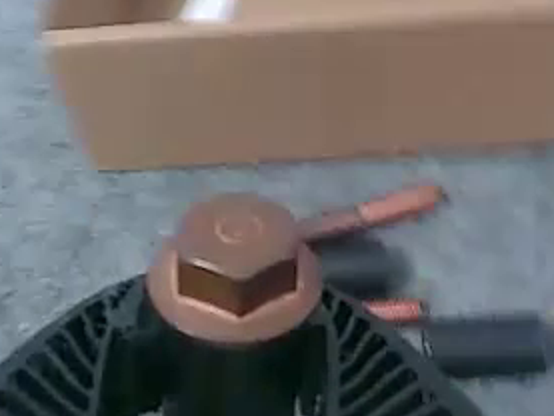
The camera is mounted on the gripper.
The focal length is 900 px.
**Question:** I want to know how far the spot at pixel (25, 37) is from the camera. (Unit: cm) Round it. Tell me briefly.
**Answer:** Around 42cm.

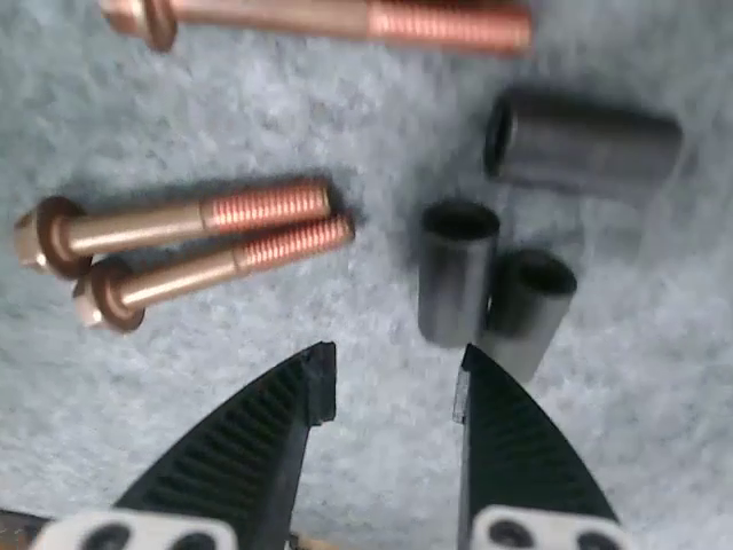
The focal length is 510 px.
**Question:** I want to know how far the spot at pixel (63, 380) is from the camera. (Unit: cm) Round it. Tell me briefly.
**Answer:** Around 18cm.

